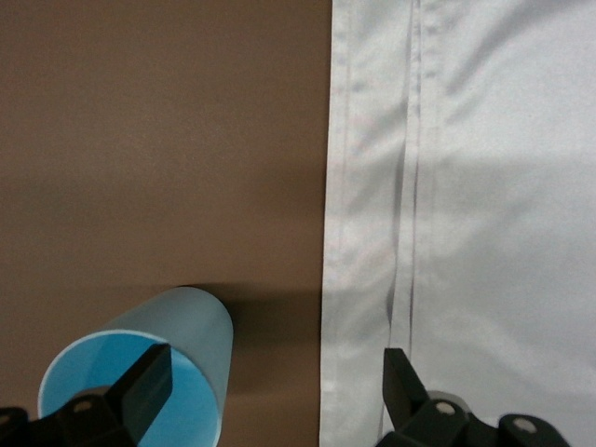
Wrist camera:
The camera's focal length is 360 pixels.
Question: Alignment to the light-blue plastic tumbler, two components please: lateral and vertical. A rough figure will do. Answer in a sentence.
Answer: 5 centimeters to the left and 2 centimeters up should do it.

Question: For alignment with the cloth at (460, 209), how should the TCP move across and up or down in its own frame? A rough figure will do. Tell me briefly.
Answer: Jog 10 centimeters to the right and 7 centimeters up.

Question: If we only count the gripper's forward direction, how far is the cloth from the fingertips? A rough figure will do. Tell me briefly.
Answer: Around 6 centimeters to go.

Question: Guess how far the light-blue plastic tumbler is from the lens. A rough figure will do. Tell me briefly.
Answer: 18 centimeters from the camera.

